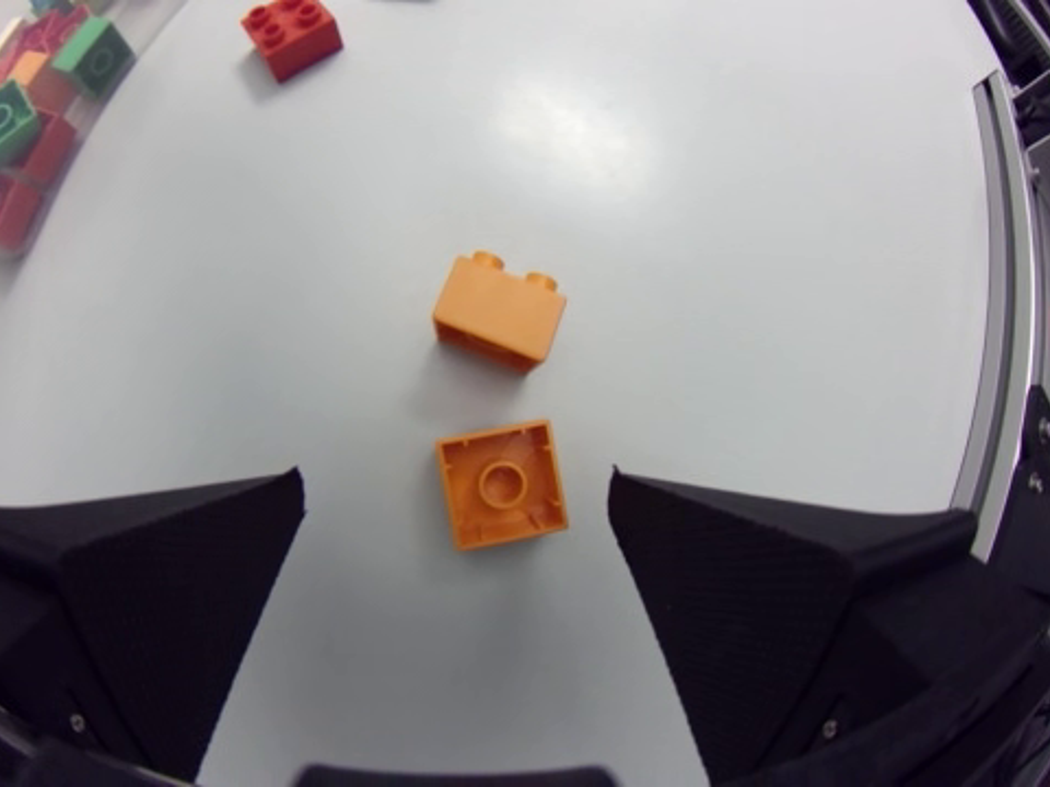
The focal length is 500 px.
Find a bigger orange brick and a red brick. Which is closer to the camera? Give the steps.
Bigger orange brick: pixel (499, 309), depth ≈ 12.8 cm
Red brick: pixel (292, 33), depth ≈ 15.5 cm
Comparison: 12.8 < 15.5
Closer: bigger orange brick
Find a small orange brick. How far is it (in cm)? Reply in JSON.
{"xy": [502, 484], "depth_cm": 13.7}
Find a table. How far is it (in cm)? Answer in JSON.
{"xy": [760, 219], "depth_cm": 16.3}
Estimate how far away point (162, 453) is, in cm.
15.5
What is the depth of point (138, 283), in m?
0.16
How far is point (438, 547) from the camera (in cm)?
15.1
